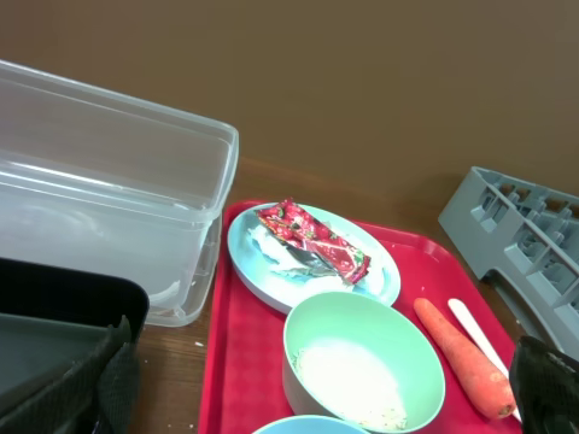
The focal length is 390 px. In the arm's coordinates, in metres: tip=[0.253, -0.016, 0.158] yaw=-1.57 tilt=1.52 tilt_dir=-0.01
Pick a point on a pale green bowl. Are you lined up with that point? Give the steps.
Pale green bowl: at (338, 315)
Spot straight below the gripper: below the image
Offset right in the image ≈ 0.057 m
Offset up in the image ≈ 0.168 m
Image right, in the arm's axes = (cos(yaw), sin(yaw)) = (cos(-1.57), sin(-1.57)) = (0.001, -1.000)
Image up, in the arm's axes = (-sin(yaw), cos(yaw)) = (1.000, 0.001)
Move = offset right × image right + offset up × image up = 0.057 × (0.001, -1.000) + 0.168 × (1.000, 0.001) = (0.168, -0.057) m
Target = tip + move = (0.253, -0.016) + (0.168, -0.057) = (0.421, -0.073) m
Distance to move = √(0.168² + (-0.057)²) = 0.177 m
Lined up (within 0.02 m)? 0.177 ≥ 0.02, so no
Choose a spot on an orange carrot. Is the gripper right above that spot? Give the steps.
Orange carrot: at (483, 380)
Spot straight below the gripper: below the image
Offset right in the image ≈ 0.181 m
Offset up in the image ≈ 0.142 m
Image right, in the arm's axes = (cos(yaw), sin(yaw)) = (cos(-1.57), sin(-1.57)) = (0.001, -1.000)
Image up, in the arm's axes = (-sin(yaw), cos(yaw)) = (1.000, 0.001)
Move = offset right × image right + offset up × image up = 0.181 × (0.001, -1.000) + 0.142 × (1.000, 0.001) = (0.142, -0.181) m
Target = tip + move = (0.253, -0.016) + (0.142, -0.181) = (0.395, -0.197) m
Distance to move = √(0.142² + (-0.181)²) = 0.230 m
Lined up (within 0.02 m)? 0.230 ≥ 0.02, so no
